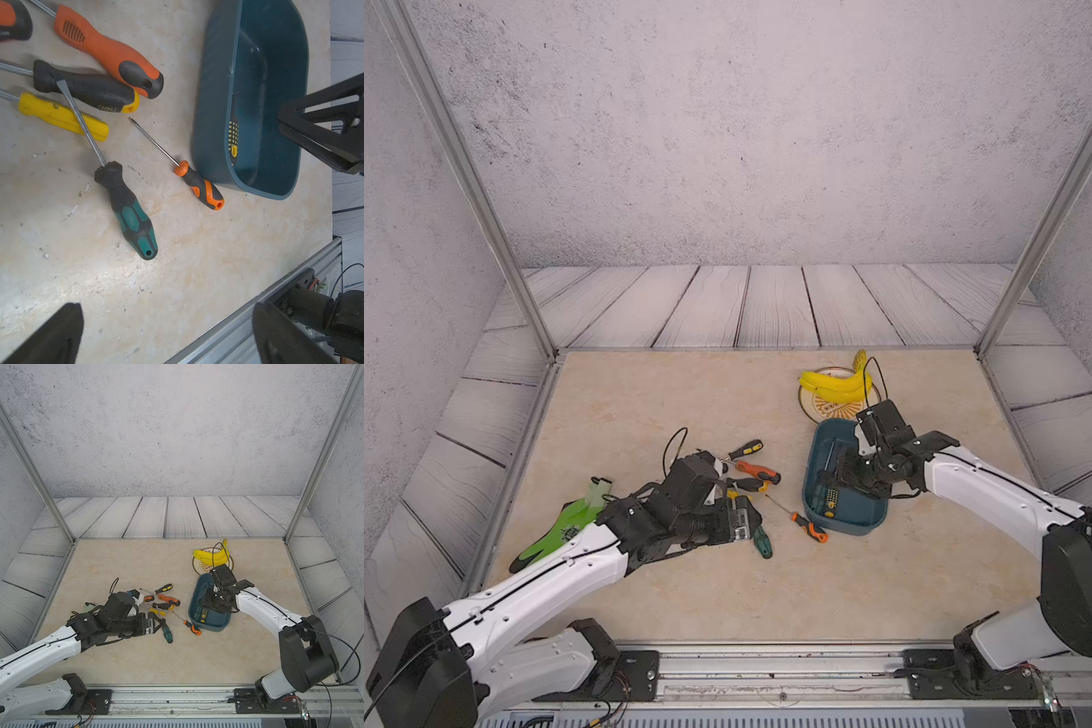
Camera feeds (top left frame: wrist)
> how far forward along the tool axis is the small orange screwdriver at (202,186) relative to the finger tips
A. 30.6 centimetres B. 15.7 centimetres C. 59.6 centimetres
B
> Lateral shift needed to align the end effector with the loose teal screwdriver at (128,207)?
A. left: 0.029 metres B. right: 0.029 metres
A
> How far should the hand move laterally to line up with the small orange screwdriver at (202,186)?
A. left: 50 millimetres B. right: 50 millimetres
B
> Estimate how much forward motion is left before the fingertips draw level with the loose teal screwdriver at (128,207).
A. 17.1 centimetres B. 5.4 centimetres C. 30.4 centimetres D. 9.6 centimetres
D
